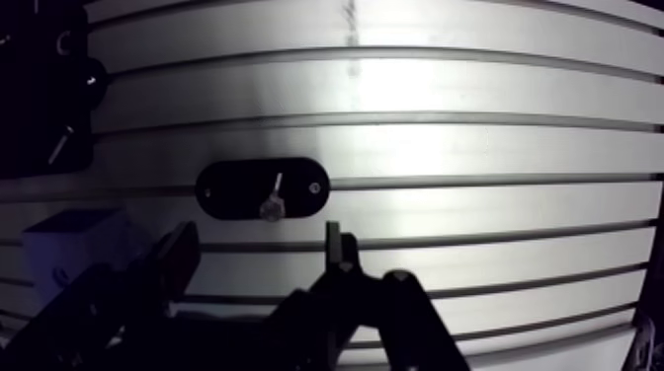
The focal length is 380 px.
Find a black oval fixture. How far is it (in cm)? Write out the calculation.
Position in the image: (243, 198)
Edge pixels: (196, 189), (329, 189)
Apparent size = 329 − 196 = 133 px
Real size ≈ 10.4 cm
Depth = focal length × real size / apparent size = 380 × 10.4 / 133 = 29.7 cm
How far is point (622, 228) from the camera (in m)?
0.30
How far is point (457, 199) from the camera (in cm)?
29.1
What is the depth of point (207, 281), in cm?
31.3
